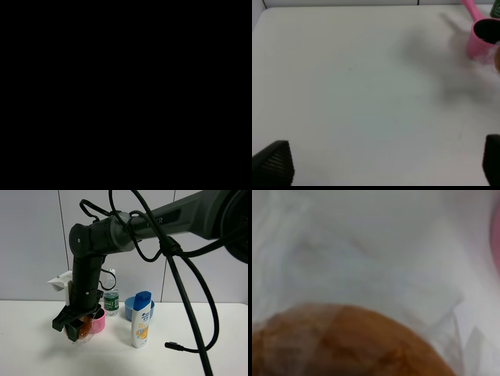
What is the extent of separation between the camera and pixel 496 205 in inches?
7.18

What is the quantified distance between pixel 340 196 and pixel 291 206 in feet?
0.089

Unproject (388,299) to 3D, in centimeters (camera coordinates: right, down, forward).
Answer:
(0.7, 0.9, 19.3)

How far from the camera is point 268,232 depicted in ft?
0.626

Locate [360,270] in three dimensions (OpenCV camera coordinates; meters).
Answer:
(-0.009, -0.007, 0.192)

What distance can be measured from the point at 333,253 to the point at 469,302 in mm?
81

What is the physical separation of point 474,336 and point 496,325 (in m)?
0.013

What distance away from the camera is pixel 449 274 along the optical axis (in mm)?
189

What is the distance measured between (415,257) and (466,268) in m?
0.029

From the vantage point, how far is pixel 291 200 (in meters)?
0.187

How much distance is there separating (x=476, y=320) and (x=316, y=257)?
0.317 ft

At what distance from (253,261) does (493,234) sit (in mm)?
132

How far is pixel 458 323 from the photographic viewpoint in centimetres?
19.3

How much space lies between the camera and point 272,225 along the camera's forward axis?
19.0 cm

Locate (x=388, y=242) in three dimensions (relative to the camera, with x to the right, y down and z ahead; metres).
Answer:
(0.007, -0.022, 0.188)

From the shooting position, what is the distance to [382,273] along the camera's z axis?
0.191 m

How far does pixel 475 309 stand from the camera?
191 mm

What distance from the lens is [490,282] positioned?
7.40 inches
